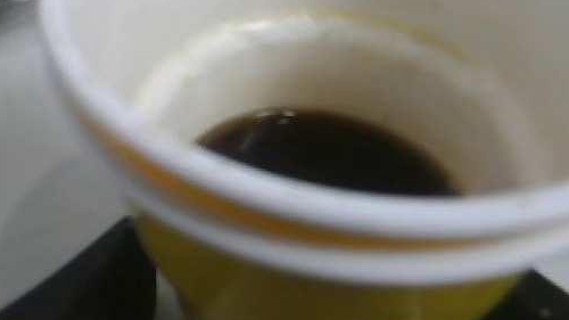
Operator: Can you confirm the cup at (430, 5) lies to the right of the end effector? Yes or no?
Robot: yes
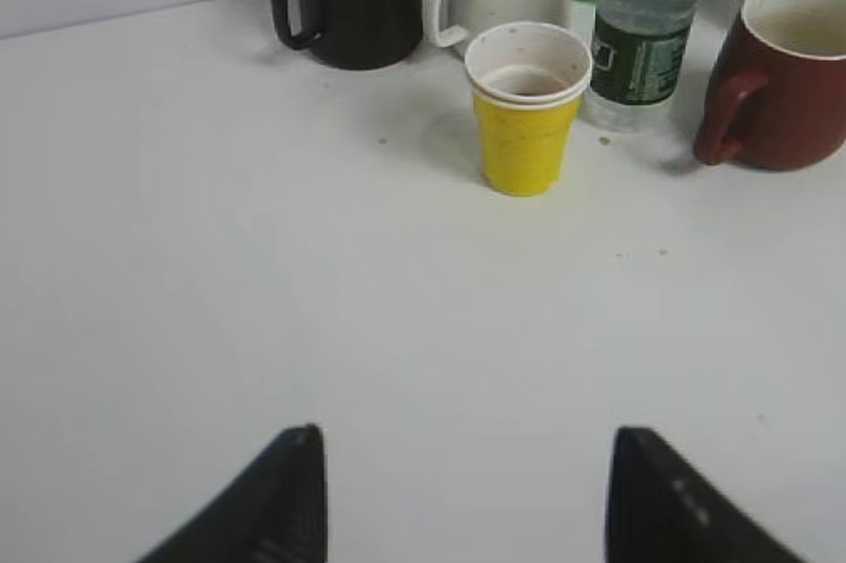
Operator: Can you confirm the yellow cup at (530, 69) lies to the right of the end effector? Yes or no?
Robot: yes
